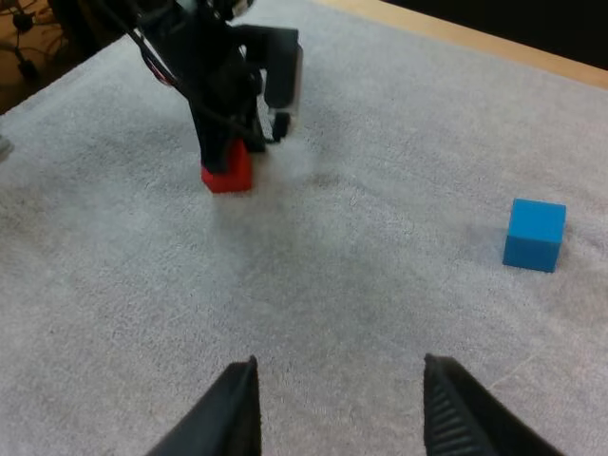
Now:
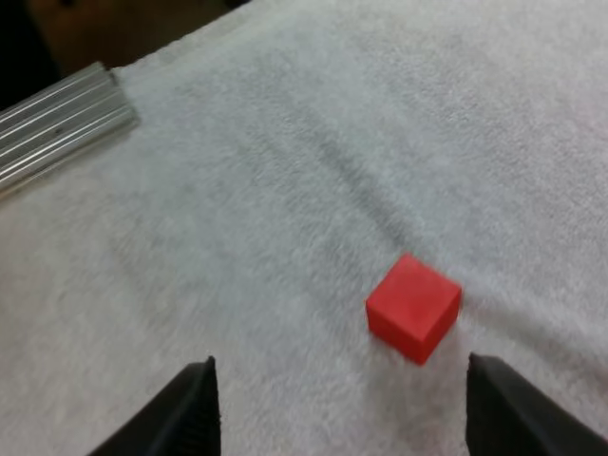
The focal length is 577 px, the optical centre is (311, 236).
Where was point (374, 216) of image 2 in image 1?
[183, 163]
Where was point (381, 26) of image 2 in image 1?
hidden
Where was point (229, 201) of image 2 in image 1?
[86, 177]
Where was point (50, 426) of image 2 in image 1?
out of view
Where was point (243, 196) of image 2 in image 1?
[95, 172]
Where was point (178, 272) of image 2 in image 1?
[56, 223]
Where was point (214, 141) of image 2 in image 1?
[70, 146]
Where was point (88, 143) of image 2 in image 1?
out of view
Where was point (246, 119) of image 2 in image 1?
[91, 129]
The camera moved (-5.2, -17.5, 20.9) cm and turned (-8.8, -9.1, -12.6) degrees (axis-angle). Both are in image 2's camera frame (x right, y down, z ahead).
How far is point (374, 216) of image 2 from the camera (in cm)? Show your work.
Match in image 1: (183, 163)
Lens distortion: small
Without the rotation = (183, 163) rotated by (8.8, 9.1, 12.6) degrees = (302, 57)
Disparity in y = 57 − 216 = -159 px
Pixels from centre = 57 − 236 = -179 px
Depth = (focal length × move down − pixels from centre × move ahead) ÷ disparity = (577 × (-17.5) − (-179) × 20.9) ÷ (-159) = (-10097.5 − (-3741.1)) ÷ (-159) = -6356.4 ÷ (-159) = 40.0 cm
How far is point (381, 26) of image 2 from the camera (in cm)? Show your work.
Match in image 1: hidden, so can't triangulate
Depth by eye ≈ 50.5 cm
